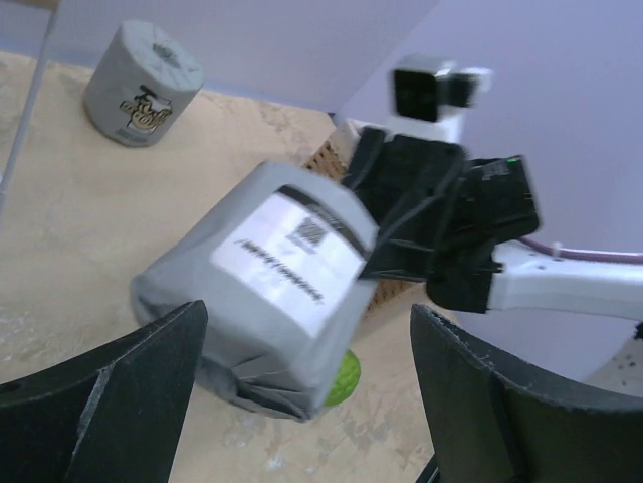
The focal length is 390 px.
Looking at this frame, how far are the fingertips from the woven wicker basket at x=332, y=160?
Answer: The woven wicker basket sits 44.9 cm from the gripper's fingertips.
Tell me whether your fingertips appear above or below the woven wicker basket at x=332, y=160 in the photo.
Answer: The fingertips appear below the woven wicker basket at x=332, y=160 in the photo.
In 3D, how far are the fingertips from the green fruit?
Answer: The green fruit is located 33.7 cm from the end effector's fingertips.
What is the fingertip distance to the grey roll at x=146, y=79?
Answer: From the end effector fingertips to the grey roll at x=146, y=79 it is 40.9 cm.
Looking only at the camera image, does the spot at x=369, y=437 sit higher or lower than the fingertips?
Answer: In the camera image, the spot at x=369, y=437 appears lower than the fingertips.
